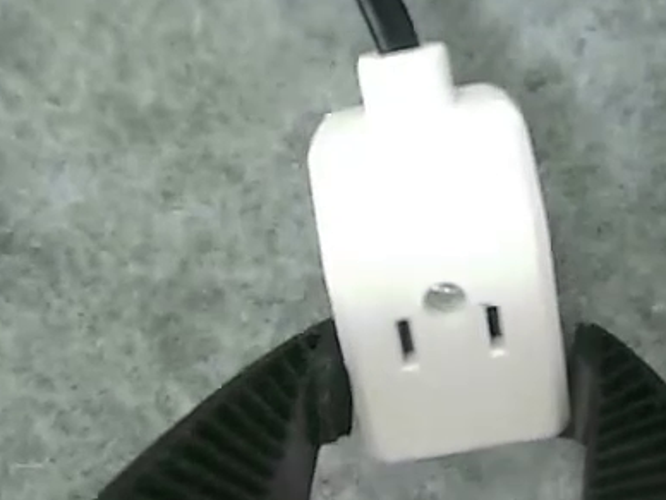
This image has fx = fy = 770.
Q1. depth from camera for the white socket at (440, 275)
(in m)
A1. 0.100

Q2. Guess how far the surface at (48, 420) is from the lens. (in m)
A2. 0.140

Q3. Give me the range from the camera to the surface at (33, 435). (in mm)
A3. 142

